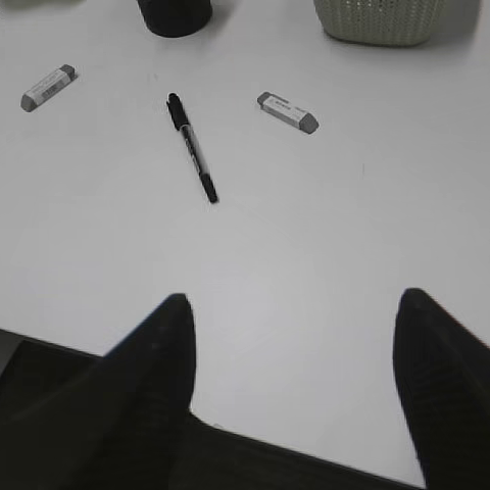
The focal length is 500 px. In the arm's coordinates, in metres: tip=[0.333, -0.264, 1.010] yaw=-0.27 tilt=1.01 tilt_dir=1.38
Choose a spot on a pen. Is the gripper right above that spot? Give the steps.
Pen: at (194, 148)
Going straight down, the gripper lands at: (333, 467)
Gap right in the picture ≈ -0.112 m
Gap up in the picture ≈ 0.264 m
Picture right, in the arm's axes = (cos(yaw), sin(yaw)) = (cos(-0.27), sin(-0.27)) = (0.964, -0.267)
Picture up, in the arm's axes = (-sin(yaw), cos(yaw)) = (0.267, 0.964)
Move = gap right × picture right + gap up × picture up = -0.112 × (0.964, -0.267) + 0.264 × (0.267, 0.964) = (-0.037, 0.284) m
Goal = tip + move = (0.333, -0.264) + (-0.037, 0.284) = (0.296, 0.020) m
Distance to move = √((-0.037)² + 0.284²) = 0.286 m
Lined up (within 0.02 m)? 0.286 ≥ 0.02, so no
